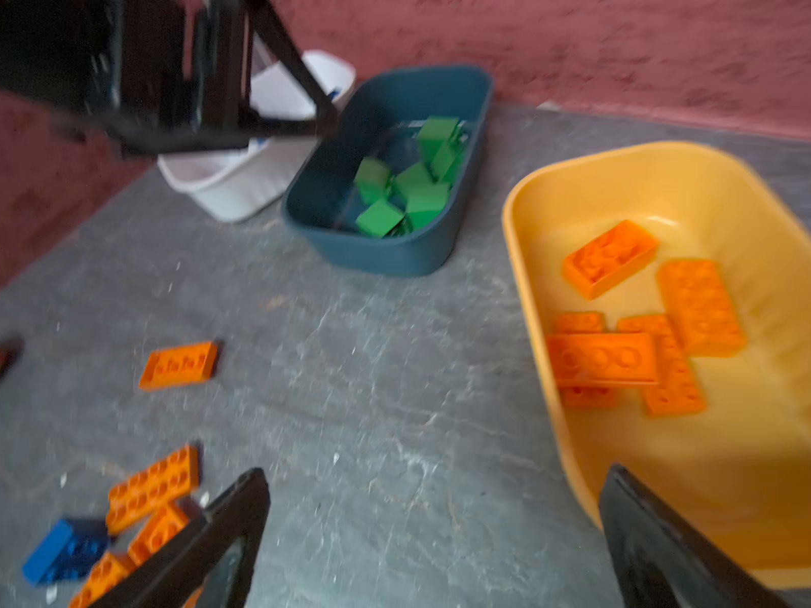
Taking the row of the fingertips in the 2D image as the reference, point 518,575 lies below it.
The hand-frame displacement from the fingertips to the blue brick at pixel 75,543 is 23.4cm to the left, 15.4cm down and 7.4cm forward.
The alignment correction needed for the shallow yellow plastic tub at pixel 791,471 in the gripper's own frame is 20.6cm to the right and 8.2cm down.
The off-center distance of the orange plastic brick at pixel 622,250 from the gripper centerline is 15.3cm to the right.
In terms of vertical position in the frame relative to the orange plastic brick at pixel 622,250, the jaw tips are further down.
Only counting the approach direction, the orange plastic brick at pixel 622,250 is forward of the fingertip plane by 18.9cm.
